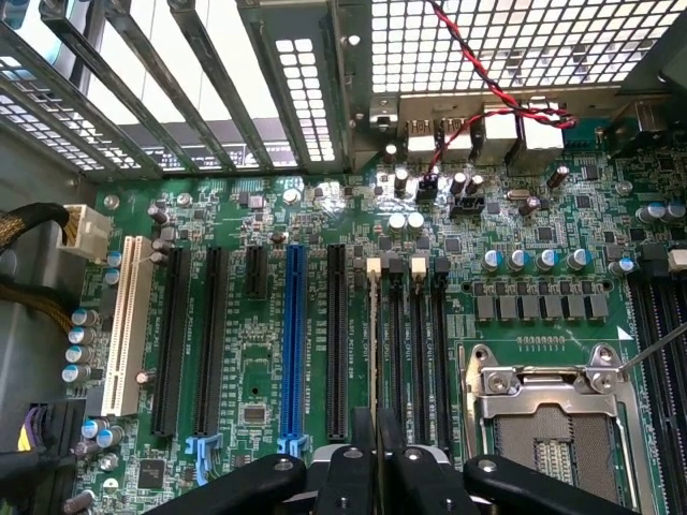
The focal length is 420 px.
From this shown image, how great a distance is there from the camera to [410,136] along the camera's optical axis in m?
0.214

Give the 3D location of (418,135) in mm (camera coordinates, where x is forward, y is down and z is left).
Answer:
(213, -64, -38)

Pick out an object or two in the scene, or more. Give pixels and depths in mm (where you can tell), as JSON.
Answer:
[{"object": "CPU socket", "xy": [546, 418], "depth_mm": 188}, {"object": "ram", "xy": [374, 353]}]

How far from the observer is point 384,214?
222 mm

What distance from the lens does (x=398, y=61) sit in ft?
0.578

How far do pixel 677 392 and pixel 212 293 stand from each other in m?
0.222

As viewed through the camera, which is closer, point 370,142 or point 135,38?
point 135,38

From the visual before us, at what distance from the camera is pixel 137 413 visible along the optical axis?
20.5 cm

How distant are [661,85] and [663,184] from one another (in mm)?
52

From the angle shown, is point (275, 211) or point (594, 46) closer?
point (594, 46)

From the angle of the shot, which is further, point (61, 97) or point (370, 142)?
point (370, 142)

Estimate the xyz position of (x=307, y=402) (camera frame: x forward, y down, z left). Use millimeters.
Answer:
(200, 67, 17)

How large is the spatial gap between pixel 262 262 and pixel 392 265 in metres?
0.067

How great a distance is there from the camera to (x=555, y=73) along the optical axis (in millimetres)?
183

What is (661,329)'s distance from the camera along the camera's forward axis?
0.194 meters

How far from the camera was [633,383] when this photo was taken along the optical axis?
190 mm

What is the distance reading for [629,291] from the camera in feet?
0.661

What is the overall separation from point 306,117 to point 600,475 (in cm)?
20.0
